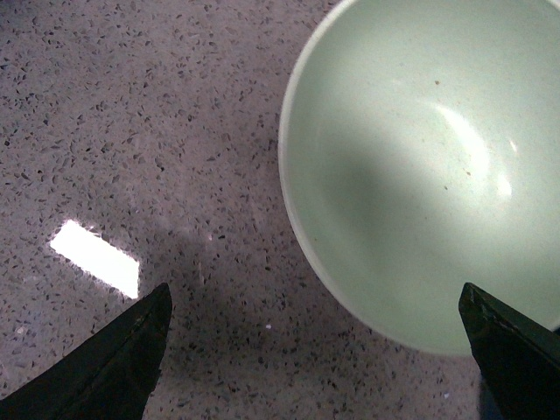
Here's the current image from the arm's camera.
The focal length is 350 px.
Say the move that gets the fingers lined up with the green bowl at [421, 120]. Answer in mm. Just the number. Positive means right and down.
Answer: 60, -25
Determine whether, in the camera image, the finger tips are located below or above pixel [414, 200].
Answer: below
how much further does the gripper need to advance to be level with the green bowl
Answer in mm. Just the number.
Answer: 93
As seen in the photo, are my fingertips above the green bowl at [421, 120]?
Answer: no
